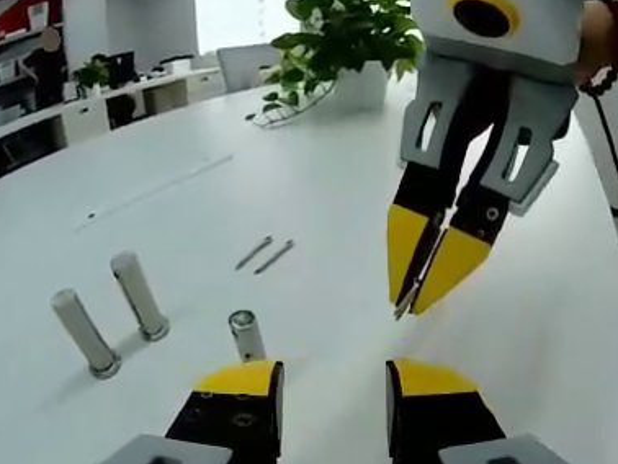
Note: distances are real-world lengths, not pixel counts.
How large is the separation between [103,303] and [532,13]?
34.3 centimetres

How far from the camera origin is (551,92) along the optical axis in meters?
0.12

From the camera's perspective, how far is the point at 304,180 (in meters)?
0.46

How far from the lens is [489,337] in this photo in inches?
8.22

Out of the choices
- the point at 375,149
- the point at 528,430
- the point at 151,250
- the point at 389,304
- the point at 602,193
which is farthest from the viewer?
the point at 375,149

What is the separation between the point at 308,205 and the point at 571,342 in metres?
0.30

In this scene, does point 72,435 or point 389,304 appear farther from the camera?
point 389,304

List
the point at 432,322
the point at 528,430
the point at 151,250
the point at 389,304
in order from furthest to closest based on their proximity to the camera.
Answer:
the point at 151,250
the point at 389,304
the point at 432,322
the point at 528,430

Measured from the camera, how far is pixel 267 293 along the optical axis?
0.27 meters

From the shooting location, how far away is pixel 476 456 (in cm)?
5.4

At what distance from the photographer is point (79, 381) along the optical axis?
0.19 meters

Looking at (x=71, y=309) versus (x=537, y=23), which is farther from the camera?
(x=71, y=309)

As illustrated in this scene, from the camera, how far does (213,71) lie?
3157 millimetres

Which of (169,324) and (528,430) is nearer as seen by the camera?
(528,430)

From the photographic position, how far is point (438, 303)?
9.66 inches

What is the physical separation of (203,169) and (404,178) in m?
0.43

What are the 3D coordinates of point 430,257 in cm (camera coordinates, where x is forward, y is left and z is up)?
(16.2, -5.9, -1.3)

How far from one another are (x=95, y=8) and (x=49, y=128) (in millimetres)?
2844

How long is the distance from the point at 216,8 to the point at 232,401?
442.5 centimetres

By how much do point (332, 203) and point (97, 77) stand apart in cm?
333.5

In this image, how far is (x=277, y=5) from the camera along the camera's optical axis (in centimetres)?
287.6

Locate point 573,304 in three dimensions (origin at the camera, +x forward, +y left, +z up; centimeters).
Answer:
(21.6, -21.2, -6.3)

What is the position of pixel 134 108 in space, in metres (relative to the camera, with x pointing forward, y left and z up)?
(3.470, 2.041, 1.392)
